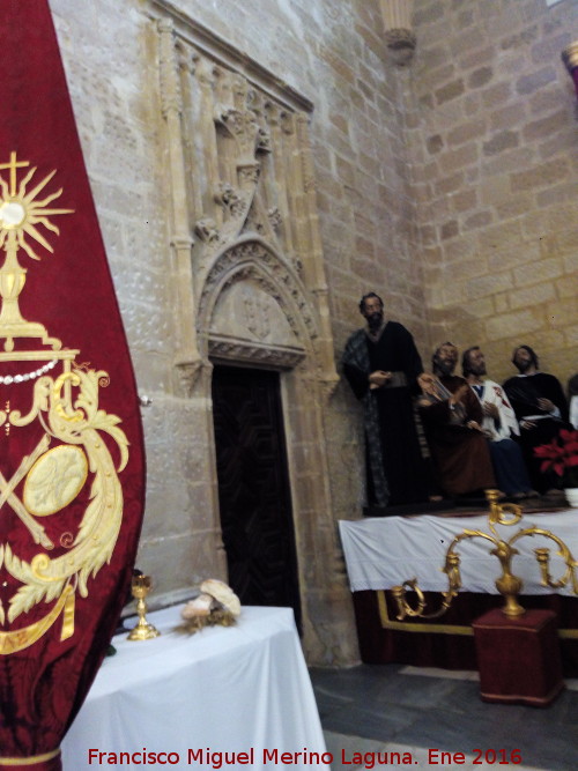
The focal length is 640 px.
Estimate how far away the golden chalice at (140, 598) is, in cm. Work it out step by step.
Edges: (148, 575), (143, 641)
Physical size ≈ 23.1 cm
Size in pixels = √((148 - 143)² + (641 - 575)²) = 66 px
Depth = focal length · physical size / size in pixels = 640 · 23.1 / 66 = 224.0 cm
